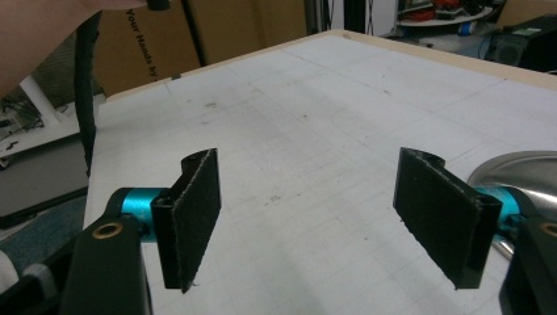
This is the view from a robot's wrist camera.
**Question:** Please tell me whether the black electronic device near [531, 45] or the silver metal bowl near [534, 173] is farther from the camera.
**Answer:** the black electronic device

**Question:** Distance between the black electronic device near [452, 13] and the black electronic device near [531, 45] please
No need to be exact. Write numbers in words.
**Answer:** one hundred sixty centimetres

